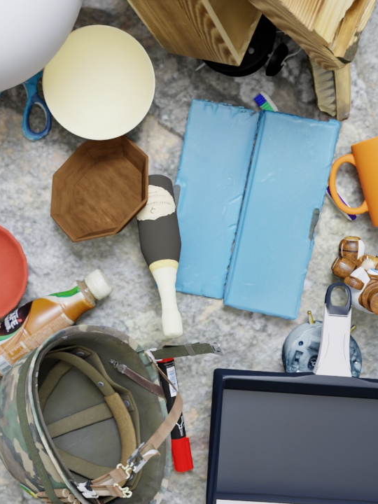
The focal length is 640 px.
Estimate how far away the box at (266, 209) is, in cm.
74.1
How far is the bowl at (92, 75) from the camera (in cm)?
70.9
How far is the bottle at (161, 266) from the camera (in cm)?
70.0
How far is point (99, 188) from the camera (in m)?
0.706
